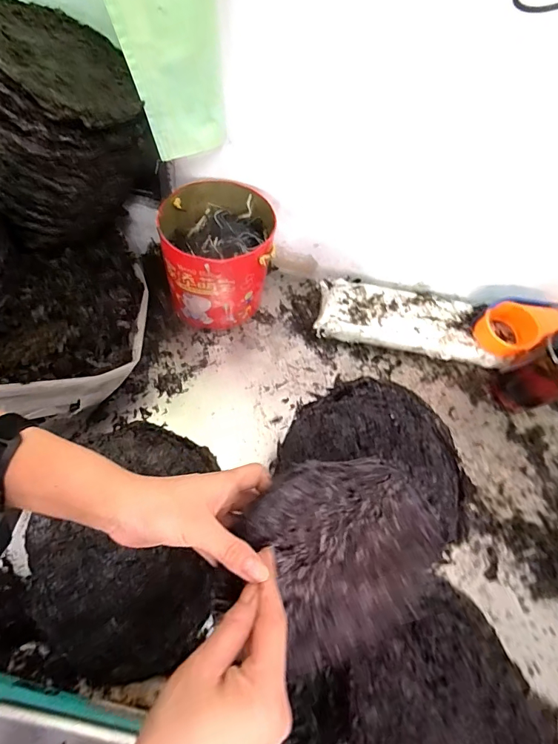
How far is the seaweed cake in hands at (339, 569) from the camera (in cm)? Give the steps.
Opposite edges: (308, 462), (375, 645)
True size ≈ 16.3 cm
Size in pixels = √((375 - 308)² + (645 - 462)²) = 195 px
Focal length ≈ 420 px
Depth = focal length · true size / size in pixels = 420 · 16.3 / 195 = 35.1 cm
